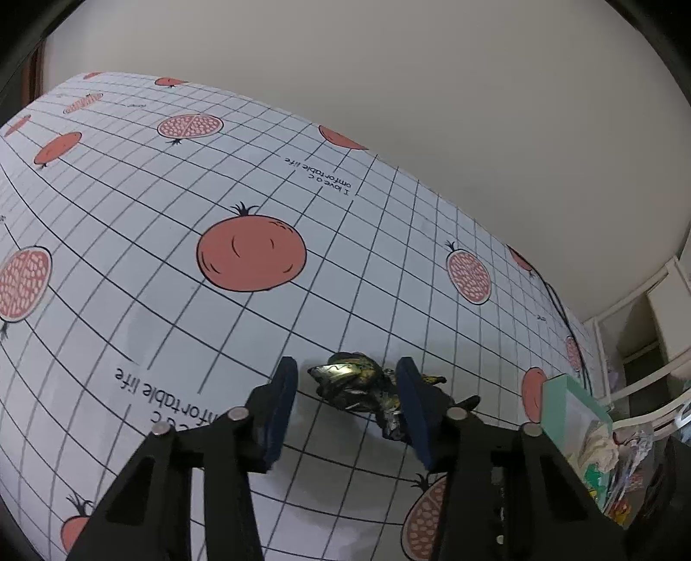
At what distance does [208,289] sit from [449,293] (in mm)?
184

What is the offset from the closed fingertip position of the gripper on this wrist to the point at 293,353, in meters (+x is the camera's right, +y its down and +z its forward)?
(-0.027, -0.005, 0.008)

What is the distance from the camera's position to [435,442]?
0.068 m

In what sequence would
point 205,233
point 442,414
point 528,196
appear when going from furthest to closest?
point 528,196
point 205,233
point 442,414

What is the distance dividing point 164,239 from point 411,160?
11.92 inches

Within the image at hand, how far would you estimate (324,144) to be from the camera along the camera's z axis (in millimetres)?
253

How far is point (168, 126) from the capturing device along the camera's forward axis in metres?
0.183

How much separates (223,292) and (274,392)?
7.4 centimetres

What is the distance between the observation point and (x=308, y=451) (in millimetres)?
116

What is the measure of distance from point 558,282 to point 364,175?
44.2 centimetres

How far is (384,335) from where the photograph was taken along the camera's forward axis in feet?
0.550

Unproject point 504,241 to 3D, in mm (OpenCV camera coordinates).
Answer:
(255, -89, 360)

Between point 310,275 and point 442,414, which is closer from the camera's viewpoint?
point 442,414

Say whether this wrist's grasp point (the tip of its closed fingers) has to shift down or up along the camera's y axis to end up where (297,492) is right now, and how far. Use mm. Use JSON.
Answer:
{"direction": "down", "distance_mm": 61}

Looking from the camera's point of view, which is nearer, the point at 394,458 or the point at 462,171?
the point at 394,458

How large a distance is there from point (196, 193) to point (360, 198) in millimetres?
140

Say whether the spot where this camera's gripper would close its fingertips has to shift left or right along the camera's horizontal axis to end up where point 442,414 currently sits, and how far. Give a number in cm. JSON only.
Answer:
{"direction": "right", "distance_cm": 3.3}

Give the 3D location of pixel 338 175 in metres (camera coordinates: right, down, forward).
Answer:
(-0.005, -0.115, 0.233)

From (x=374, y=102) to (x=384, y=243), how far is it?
21.1cm

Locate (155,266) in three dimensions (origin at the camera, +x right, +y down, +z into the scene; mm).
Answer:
(-110, -18, 126)

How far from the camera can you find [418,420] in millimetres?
81

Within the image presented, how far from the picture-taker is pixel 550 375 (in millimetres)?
231

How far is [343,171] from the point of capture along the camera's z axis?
0.786 ft

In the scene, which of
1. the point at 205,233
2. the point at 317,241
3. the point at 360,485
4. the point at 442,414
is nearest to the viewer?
the point at 442,414

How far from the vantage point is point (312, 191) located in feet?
0.680

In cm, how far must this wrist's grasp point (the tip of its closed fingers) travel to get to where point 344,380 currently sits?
1.5

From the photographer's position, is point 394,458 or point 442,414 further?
point 394,458
